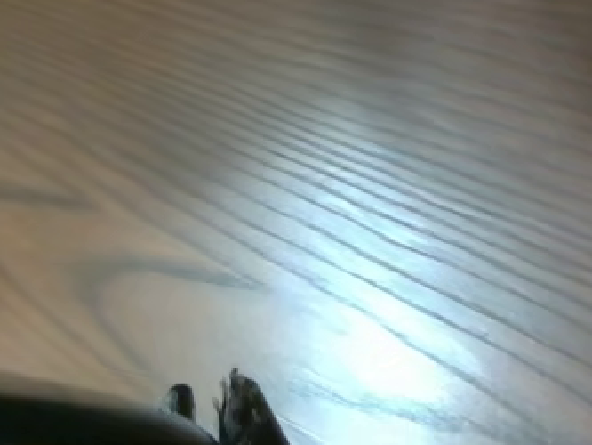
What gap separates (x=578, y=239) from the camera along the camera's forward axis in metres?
0.165

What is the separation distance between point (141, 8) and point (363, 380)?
0.152 meters

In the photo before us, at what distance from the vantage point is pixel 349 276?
0.644ft

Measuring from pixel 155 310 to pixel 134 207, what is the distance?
4.6 centimetres

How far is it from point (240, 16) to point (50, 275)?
0.514 feet

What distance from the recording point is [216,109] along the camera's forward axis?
0.649ft

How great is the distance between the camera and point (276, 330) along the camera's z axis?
0.216 m

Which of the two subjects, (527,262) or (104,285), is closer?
(527,262)

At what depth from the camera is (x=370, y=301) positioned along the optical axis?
0.642 ft

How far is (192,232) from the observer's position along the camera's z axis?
218mm

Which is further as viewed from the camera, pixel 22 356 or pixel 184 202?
pixel 22 356

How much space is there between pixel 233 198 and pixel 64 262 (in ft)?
0.335

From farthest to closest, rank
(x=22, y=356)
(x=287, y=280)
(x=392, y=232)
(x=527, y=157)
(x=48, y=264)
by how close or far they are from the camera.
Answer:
(x=22, y=356) → (x=48, y=264) → (x=287, y=280) → (x=392, y=232) → (x=527, y=157)

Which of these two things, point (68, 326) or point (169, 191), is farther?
point (68, 326)

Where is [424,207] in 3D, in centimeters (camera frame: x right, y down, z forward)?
(3.7, -0.4, 17.9)

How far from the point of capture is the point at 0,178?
0.259 metres

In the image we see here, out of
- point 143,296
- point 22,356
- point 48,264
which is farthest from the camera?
point 22,356

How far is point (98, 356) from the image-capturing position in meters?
0.266

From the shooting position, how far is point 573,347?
174 millimetres

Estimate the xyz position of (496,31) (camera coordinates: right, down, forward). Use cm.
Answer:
(5.0, -4.9, 15.7)

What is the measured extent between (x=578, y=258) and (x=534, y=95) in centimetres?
4.5

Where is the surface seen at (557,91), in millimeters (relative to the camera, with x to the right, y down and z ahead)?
(64, -33, 156)

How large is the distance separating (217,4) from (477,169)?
95 mm
